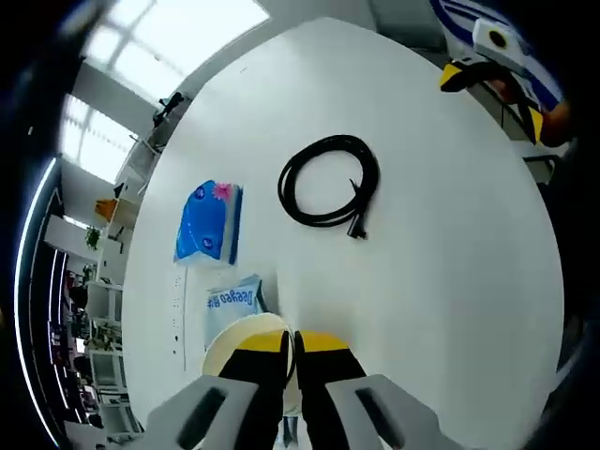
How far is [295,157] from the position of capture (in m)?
0.27

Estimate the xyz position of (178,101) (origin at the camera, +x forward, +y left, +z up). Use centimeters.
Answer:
(154.0, 132.3, 152.1)

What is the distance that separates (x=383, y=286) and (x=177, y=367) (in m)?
0.41

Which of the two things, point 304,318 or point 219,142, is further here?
point 219,142

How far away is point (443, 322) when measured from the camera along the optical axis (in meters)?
0.13

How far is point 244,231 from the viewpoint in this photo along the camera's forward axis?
0.29m

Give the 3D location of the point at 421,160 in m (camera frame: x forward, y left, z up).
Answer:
(0.188, -0.147, 0.090)

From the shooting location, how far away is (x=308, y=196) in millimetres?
250

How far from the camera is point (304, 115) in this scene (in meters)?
0.32

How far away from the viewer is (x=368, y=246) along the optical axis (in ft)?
0.64

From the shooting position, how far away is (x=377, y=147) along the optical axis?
22.3 centimetres

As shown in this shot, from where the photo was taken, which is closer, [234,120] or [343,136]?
[343,136]

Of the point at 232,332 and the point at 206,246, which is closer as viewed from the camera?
the point at 232,332

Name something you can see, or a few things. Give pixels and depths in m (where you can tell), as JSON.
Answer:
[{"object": "blue tissue pack", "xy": [208, 222], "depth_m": 0.267}, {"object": "coiled black cable", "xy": [328, 183]}, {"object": "blue-and-white wipes pack", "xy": [232, 298], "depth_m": 0.227}, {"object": "white table", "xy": [441, 281], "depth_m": 0.146}]

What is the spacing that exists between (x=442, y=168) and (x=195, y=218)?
1.085 ft

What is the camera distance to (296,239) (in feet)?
0.79

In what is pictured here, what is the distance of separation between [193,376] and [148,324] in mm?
259

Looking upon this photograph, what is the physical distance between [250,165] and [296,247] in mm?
195
